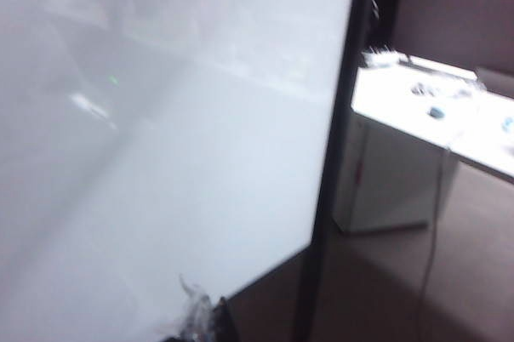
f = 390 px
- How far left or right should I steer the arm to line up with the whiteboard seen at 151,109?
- Close to 97 millimetres left.
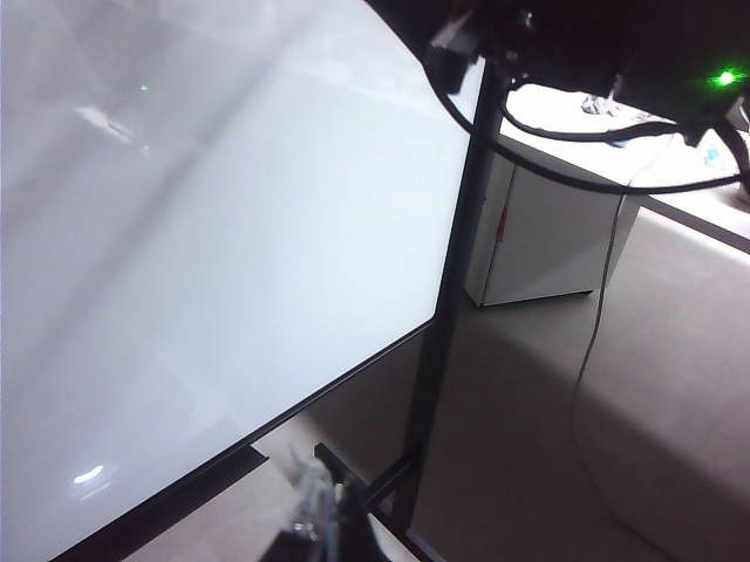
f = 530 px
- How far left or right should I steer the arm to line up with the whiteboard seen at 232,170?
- Close to 108 millimetres left.
